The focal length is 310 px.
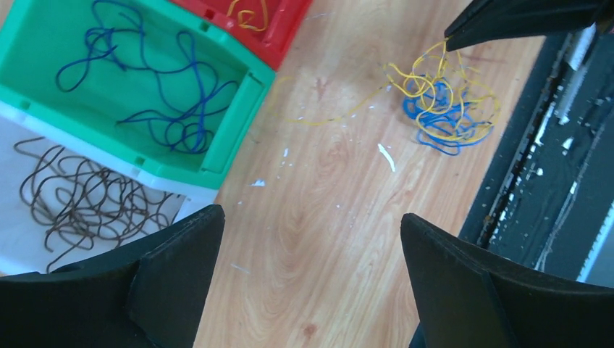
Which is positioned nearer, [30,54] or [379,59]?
[30,54]

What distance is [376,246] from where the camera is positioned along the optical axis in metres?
0.341

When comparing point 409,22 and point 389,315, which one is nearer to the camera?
point 409,22

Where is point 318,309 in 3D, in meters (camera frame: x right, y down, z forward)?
(0.007, 0.145, 0.344)

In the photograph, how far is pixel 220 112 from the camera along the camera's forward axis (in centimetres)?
30.9

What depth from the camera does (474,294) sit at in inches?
3.18

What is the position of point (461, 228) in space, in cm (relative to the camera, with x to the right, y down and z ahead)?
(16.6, 5.7, 34.7)

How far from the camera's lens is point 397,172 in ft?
1.097

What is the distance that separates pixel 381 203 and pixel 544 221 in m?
0.191

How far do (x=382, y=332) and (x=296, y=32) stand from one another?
1.079ft

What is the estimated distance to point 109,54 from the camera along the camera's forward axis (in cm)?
29.0

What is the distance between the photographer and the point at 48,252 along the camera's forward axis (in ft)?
0.858

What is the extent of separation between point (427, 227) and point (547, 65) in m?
0.335

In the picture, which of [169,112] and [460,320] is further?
[169,112]

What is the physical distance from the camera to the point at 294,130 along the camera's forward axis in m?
0.321

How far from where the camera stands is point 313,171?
327 mm

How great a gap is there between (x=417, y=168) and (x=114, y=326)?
312mm

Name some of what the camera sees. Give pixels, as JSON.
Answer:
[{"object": "cables", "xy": [445, 109]}]
